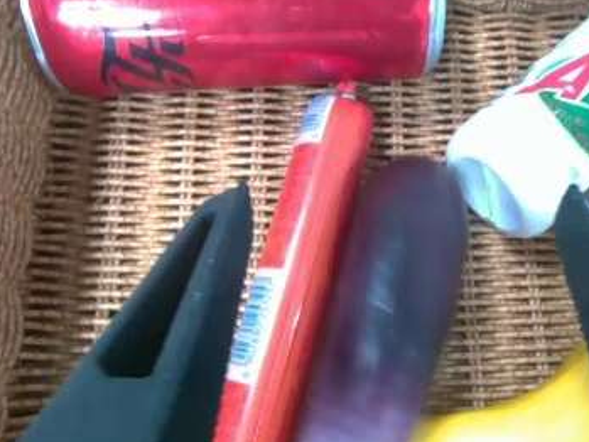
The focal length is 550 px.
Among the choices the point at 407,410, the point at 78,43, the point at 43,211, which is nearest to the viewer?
the point at 407,410

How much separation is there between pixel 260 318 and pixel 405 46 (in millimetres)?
115

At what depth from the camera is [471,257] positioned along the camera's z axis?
0.722 feet

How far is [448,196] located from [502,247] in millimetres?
51

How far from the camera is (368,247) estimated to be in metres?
0.182

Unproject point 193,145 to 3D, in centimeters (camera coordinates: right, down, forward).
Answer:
(-4.2, -3.2, 24.1)

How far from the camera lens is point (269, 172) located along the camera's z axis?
0.774ft

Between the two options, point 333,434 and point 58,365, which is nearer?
point 333,434

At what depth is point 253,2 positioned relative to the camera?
0.665ft

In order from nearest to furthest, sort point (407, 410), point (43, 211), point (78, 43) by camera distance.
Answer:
1. point (407, 410)
2. point (78, 43)
3. point (43, 211)

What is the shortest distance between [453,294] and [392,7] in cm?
10.7

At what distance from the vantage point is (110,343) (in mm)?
90

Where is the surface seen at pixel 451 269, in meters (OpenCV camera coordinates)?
(0.052, 0.016, 0.177)

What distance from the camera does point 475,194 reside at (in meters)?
0.206

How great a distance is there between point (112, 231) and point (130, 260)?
0.046 feet

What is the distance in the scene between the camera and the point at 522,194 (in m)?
0.182

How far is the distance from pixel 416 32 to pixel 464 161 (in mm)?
52

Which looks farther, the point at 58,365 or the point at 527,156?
the point at 58,365

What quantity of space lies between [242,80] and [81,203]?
0.270ft

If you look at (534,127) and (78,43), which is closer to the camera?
(534,127)

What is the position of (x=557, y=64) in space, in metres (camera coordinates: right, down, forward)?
(0.096, -0.057, 0.190)

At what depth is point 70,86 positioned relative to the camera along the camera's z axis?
22.2cm

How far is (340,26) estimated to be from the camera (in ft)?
0.670
